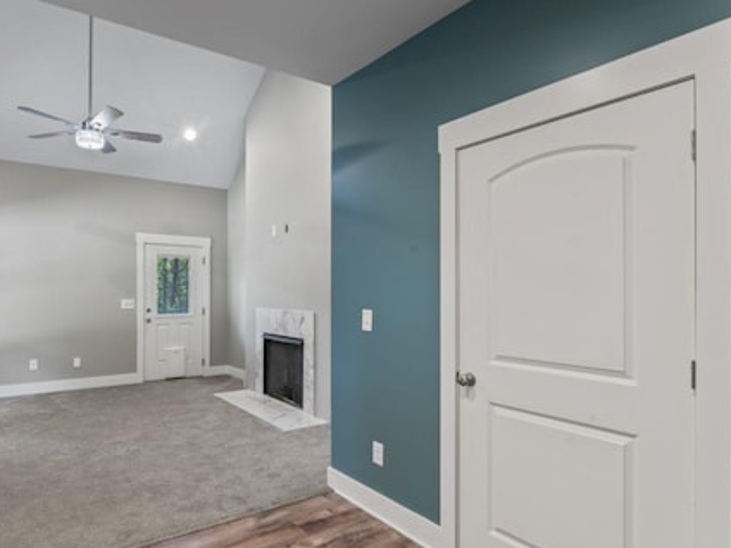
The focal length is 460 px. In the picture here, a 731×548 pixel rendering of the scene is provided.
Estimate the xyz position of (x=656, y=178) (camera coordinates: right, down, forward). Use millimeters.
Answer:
(923, -308, 1680)

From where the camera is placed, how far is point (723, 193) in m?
1.55

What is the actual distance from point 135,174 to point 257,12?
4.82 m

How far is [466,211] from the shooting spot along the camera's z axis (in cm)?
224

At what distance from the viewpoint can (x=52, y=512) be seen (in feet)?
8.06

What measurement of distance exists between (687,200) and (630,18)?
2.21ft

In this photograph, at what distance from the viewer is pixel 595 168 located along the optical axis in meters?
1.83

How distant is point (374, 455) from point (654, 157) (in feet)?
6.42

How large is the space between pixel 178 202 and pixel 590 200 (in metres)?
6.05

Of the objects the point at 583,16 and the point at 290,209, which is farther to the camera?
the point at 290,209

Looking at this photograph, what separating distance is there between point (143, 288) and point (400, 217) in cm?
498

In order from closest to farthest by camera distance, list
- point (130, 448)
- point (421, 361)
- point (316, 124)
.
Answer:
point (421, 361) < point (130, 448) < point (316, 124)

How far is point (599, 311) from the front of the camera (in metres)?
1.81

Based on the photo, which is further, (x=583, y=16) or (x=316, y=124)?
(x=316, y=124)

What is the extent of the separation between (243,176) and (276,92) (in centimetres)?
182

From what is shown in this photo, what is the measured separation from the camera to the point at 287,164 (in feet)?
17.1

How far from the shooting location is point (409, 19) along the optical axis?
2352 millimetres

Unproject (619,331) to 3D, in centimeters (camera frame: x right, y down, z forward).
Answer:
(86, 20, 176)

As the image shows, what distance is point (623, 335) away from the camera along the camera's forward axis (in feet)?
5.76

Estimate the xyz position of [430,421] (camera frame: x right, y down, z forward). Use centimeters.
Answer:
(30, 74, 238)

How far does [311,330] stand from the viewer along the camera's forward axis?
4.76 m

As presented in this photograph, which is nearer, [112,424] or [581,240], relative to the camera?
[581,240]

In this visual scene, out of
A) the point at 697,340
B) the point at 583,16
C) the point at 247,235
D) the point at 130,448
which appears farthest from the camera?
the point at 247,235
